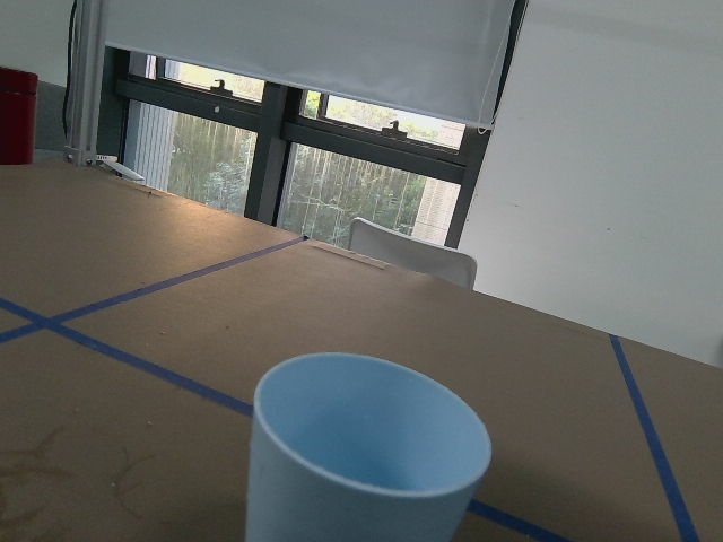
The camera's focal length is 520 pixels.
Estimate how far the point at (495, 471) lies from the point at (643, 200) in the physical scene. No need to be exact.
Best guess: 148 cm.
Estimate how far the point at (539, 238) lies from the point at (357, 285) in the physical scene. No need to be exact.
Best guess: 123 cm.
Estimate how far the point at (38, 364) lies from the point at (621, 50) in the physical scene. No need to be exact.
Best guess: 166 cm.
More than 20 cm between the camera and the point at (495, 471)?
yes
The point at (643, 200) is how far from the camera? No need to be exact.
It's roughly 154 cm from the lens.
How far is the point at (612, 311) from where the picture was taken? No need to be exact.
I'd estimate 162 cm.
